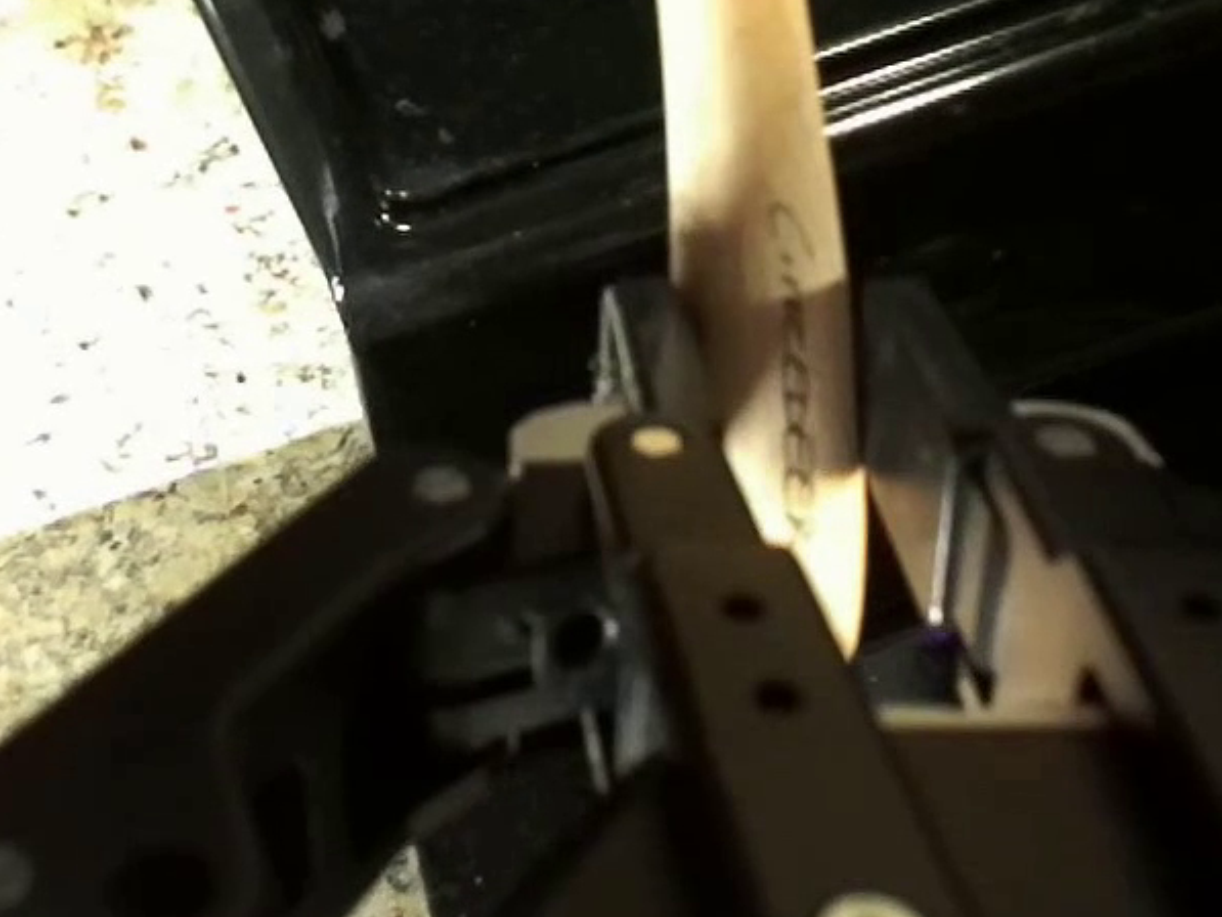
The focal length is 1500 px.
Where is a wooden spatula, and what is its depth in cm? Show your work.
Pixel: (754, 205)
Edges: (663, 82), (813, 60)
Span in pixels = √((813 - 663)² + (82 - 60)²) = 152 px
Physical span ≈ 1.6 cm
Depth = focal length × physical span / span in pixels = 1500 × 1.6 / 152 = 15.8 cm
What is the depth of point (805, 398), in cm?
16.1
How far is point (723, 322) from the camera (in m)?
0.162
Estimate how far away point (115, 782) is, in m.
0.089
